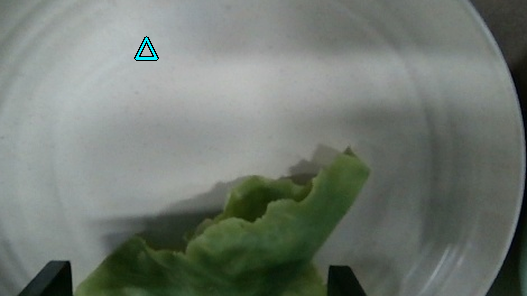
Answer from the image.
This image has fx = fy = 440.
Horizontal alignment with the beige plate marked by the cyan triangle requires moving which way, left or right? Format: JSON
{"result": "left"}
